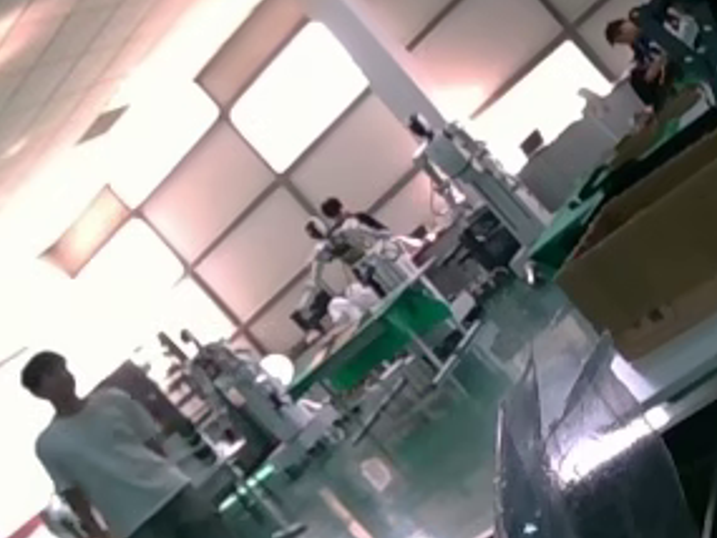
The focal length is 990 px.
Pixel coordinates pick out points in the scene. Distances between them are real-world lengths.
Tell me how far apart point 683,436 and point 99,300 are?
8.006 meters

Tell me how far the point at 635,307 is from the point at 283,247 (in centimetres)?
694.9

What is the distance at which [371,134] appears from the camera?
797.2cm

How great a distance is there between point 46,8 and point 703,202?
5817 millimetres

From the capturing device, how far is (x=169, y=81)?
820.0cm

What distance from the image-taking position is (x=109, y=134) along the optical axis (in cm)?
831.4

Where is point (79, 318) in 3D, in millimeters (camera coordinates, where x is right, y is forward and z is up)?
(-2227, 8253, -398)

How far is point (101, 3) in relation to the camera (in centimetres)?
674.6

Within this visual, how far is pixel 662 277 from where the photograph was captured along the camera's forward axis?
1242 mm

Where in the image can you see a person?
(134, 491)

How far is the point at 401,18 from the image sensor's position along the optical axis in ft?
26.165

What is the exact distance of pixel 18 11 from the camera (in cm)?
609.0

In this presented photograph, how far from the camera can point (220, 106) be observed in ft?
26.894

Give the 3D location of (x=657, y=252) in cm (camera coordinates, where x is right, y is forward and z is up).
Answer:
(38.3, 123.2, 2.1)
